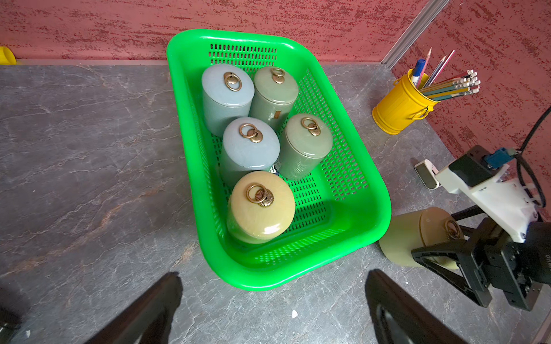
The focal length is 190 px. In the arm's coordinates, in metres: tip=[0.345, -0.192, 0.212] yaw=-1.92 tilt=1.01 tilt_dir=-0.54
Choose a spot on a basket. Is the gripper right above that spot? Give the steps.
Basket: pixel (263, 281)
Spot straight below the gripper: (240, 283)
Error right in the image: about 0.021 m
Error up in the image: about 0.002 m
Image right, in the arm's axes = (cos(yaw), sin(yaw)) = (cos(-1.92), sin(-1.92)) = (-0.342, -0.940)
Image up, in the arm's axes = (-sin(yaw), cos(yaw)) = (0.940, -0.342)
Move = error right * image right + error up * image up = 0.021 * (-0.342, -0.940) + 0.002 * (0.940, -0.342) = (-0.005, -0.020) m
Goal = tip + move = (0.345, -0.192) + (-0.005, -0.020) = (0.340, -0.212) m
Length of the move = sqrt((-0.005)^2 + (-0.020)^2) = 0.021 m
Lined up (within 0.02 m)? 0.021 >= 0.02, so no
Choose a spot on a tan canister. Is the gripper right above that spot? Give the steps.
Tan canister: pixel (260, 208)
Spot straight below the gripper: (240, 283)
Error right in the image: about 0.016 m
Error up in the image: about 0.070 m
Image right, in the arm's axes = (cos(yaw), sin(yaw)) = (cos(-1.92), sin(-1.92)) = (-0.342, -0.940)
Image up, in the arm's axes = (-sin(yaw), cos(yaw)) = (0.940, -0.342)
Move = error right * image right + error up * image up = 0.016 * (-0.342, -0.940) + 0.070 * (0.940, -0.342) = (0.060, -0.039) m
Goal = tip + move = (0.345, -0.192) + (0.060, -0.039) = (0.405, -0.231) m
Length of the move = sqrt(0.060^2 + (-0.039)^2) = 0.072 m
Lined up (within 0.02 m)? 0.072 >= 0.02, so no
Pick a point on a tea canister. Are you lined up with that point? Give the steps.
Tea canister: pixel (417, 235)
Spot straight below the gripper: (240, 283)
Error right in the image: about 0.249 m
Error up in the image: about 0.056 m
Image right, in the arm's axes = (cos(yaw), sin(yaw)) = (cos(-1.92), sin(-1.92)) = (-0.342, -0.940)
Image up, in the arm's axes = (-sin(yaw), cos(yaw)) = (0.940, -0.342)
Move = error right * image right + error up * image up = 0.249 * (-0.342, -0.940) + 0.056 * (0.940, -0.342) = (-0.033, -0.253) m
Goal = tip + move = (0.345, -0.192) + (-0.033, -0.253) = (0.312, -0.445) m
Length of the move = sqrt((-0.033)^2 + (-0.253)^2) = 0.255 m
Lined up (within 0.02 m)? 0.255 >= 0.02, so no
